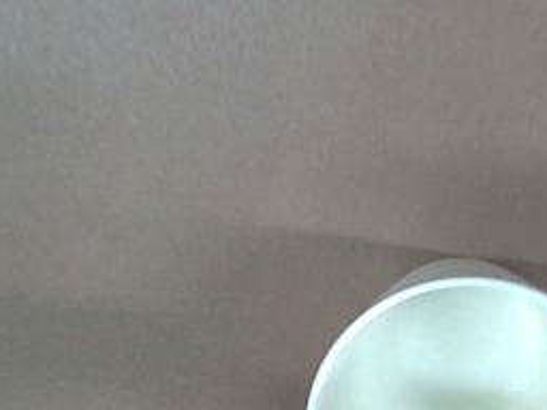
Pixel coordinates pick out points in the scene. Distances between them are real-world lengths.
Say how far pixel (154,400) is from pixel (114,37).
4.7 in
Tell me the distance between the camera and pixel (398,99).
10.3 in
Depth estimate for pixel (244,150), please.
10.7 in
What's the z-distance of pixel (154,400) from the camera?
11.3 in
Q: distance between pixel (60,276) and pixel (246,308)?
2.5 in
